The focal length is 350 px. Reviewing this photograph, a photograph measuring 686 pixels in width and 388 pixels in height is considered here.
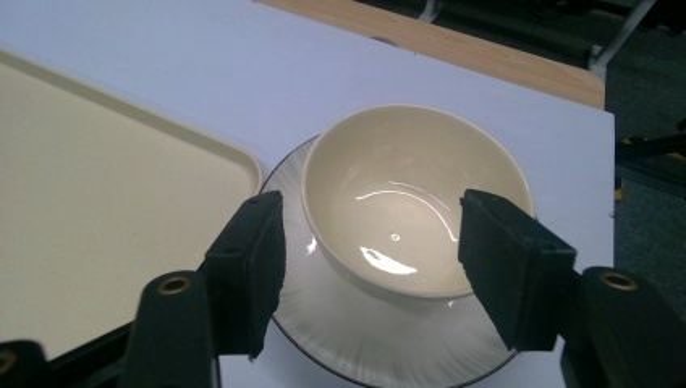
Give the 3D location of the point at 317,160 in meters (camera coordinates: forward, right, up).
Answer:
(0.195, -0.013, 0.019)

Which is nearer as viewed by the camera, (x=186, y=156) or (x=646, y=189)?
(x=186, y=156)

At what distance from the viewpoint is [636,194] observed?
1.024m

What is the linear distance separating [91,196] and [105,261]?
0.186 feet

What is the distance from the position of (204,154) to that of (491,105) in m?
0.257

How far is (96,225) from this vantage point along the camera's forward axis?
23.7cm

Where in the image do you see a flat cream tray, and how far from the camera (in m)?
[89,201], 0.248 m

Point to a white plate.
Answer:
(356, 332)

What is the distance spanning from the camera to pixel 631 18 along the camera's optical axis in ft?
3.324

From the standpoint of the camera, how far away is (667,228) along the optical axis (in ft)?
3.167

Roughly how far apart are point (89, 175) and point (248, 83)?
0.151 metres

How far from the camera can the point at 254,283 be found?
2.84 inches

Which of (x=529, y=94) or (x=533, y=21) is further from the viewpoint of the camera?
(x=533, y=21)

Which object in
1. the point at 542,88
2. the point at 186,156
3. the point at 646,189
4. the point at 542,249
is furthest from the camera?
the point at 646,189

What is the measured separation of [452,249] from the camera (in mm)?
222

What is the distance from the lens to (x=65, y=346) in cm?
19.4

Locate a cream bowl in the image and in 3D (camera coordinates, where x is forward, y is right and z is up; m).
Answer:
(414, 199), at (0.242, 0.051, -0.003)

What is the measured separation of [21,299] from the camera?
0.681 ft

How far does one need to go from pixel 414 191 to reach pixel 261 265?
18.2 cm

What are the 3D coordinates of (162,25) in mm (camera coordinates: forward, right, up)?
(374, -192, 183)
